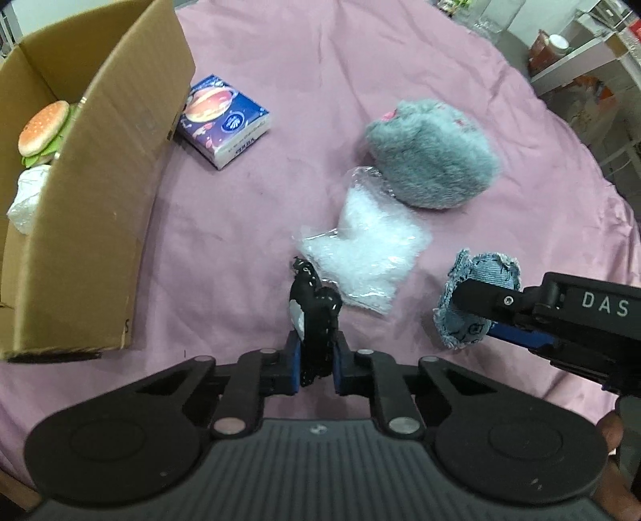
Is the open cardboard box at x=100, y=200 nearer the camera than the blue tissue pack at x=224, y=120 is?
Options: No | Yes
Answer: Yes
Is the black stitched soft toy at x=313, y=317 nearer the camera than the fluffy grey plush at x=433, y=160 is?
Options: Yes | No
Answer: Yes
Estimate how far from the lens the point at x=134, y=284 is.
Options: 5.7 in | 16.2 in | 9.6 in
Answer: 5.7 in
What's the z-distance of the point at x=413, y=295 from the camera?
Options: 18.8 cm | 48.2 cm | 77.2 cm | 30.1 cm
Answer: 18.8 cm
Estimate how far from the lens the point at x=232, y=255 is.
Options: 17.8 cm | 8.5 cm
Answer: 17.8 cm
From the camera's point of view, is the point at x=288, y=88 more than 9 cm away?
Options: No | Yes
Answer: Yes
